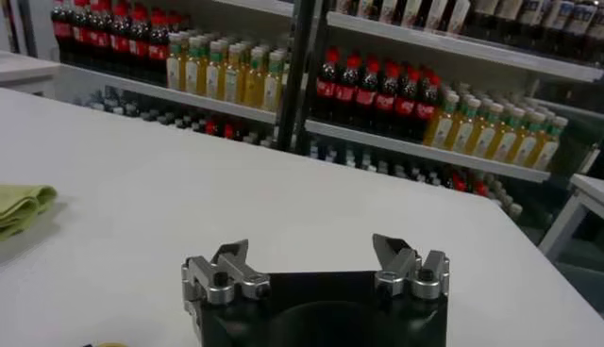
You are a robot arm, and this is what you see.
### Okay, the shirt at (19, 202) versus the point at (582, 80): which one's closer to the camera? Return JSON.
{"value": "shirt at (19, 202)"}

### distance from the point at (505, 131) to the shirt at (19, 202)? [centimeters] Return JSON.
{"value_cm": 125.3}

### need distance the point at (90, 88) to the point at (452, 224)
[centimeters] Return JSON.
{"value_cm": 153.1}

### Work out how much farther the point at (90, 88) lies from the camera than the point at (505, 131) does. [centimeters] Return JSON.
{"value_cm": 29.2}

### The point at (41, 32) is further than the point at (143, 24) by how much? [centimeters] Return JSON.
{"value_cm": 62.7}

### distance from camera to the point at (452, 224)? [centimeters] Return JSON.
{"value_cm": 52.8}

